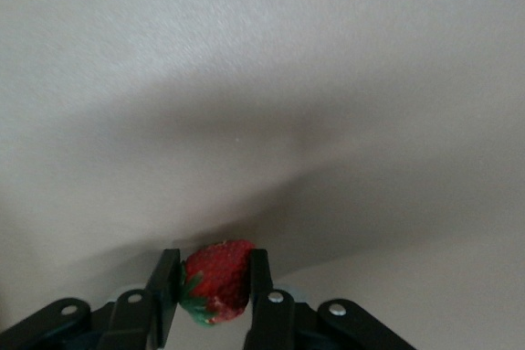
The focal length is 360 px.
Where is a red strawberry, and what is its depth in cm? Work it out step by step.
Position in the image: (215, 273)
Endpoints: (211, 324), (219, 243)
Apparent span = sqrt((219 - 211)^2 + (324 - 243)^2) = 81 px
Real span ≈ 3.1 cm
Depth = focal length * real span / apparent span = 360 * 3.1 / 81 = 13.8 cm
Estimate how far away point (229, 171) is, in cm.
15.7
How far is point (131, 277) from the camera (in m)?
0.164
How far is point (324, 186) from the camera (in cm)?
15.9
